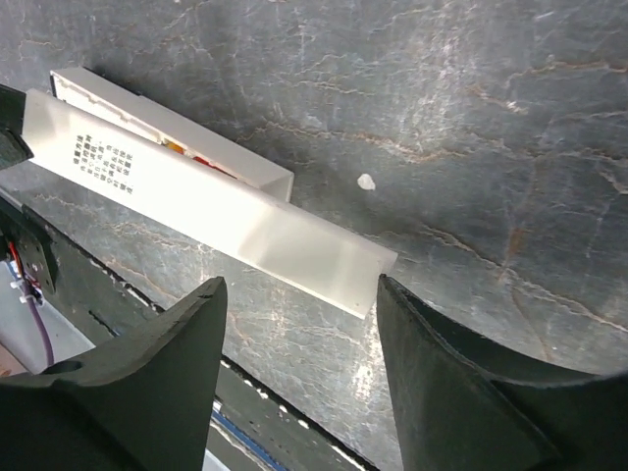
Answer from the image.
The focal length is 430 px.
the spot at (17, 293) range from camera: 53.7 cm
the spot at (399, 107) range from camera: 13.8 cm
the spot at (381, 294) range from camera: 13.7 cm
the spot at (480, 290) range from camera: 14.6 cm
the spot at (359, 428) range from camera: 21.6 cm
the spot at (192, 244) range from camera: 24.2 cm
